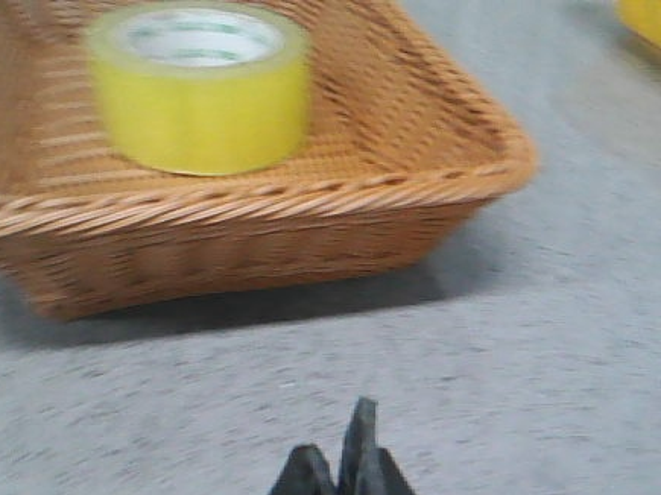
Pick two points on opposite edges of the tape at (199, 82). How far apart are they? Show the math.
Real span ≈ 10.6 cm
Edge pixels: (94, 91), (309, 84)
Apparent span = √((309 − 94)² + (91 − 84)²) = 215 px
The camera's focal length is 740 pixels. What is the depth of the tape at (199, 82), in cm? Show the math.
Distance = focal length × real span / apparent span = 740 × 10.6 / 215 = 36.5 cm
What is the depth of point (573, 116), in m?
0.483
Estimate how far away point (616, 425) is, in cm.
27.5
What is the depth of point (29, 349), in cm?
28.7
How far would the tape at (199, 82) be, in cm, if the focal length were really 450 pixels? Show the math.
Distance = focal length × real span / apparent span = 450 × 10.6 / 215 = 22.2 cm
